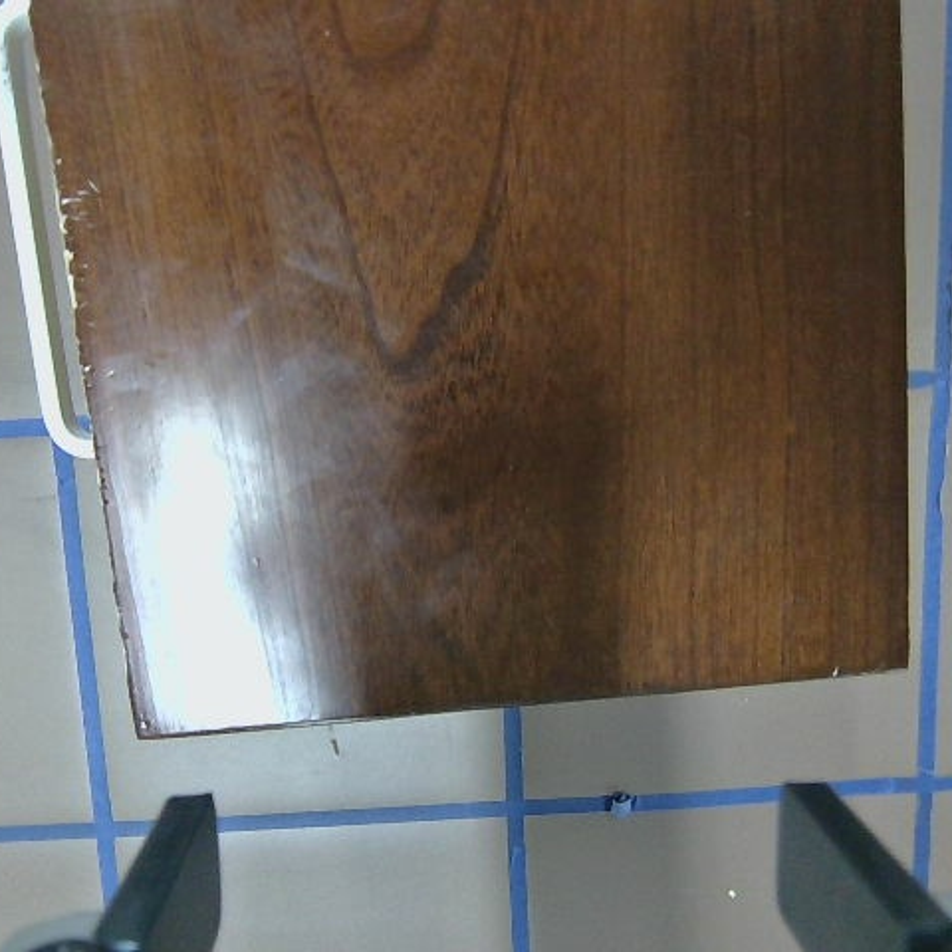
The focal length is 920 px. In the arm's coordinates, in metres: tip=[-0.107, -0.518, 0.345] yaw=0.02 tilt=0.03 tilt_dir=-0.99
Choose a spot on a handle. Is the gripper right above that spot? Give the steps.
Handle: pixel (50, 385)
Going straight down, the gripper lands at: (454, 596)
Error right in the picture ≈ -0.148 m
Error up in the picture ≈ 0.071 m
Picture right, in the arm's axes = (cos(yaw), sin(yaw)) = (cos(0.02), sin(0.02)) = (1.000, 0.020)
Picture up, in the arm's axes = (-sin(yaw), cos(yaw)) = (-0.020, 1.000)
Move = error right × picture right + error up × picture up = -0.148 × (1.000, 0.020) + 0.071 × (-0.020, 1.000) = (-0.149, 0.068) m
Target = tip + move = (-0.107, -0.518) + (-0.149, 0.068) = (-0.256, -0.450) m
Length of the move = √((-0.149)² + 0.068²) = 0.164 m
Lined up (within 0.02 m)? 0.164 ≥ 0.02, so no
